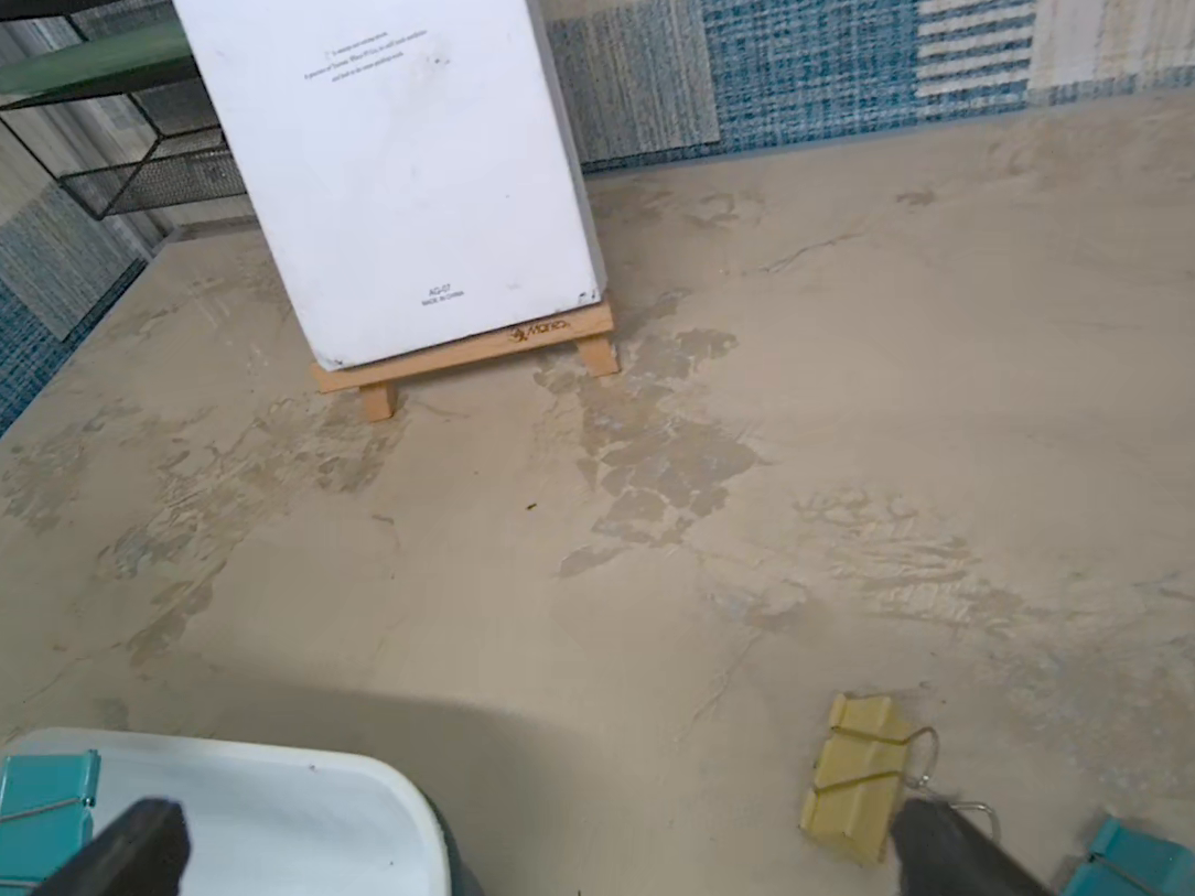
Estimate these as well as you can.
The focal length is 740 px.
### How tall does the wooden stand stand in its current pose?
5.3 cm

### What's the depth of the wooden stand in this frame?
42.4 cm

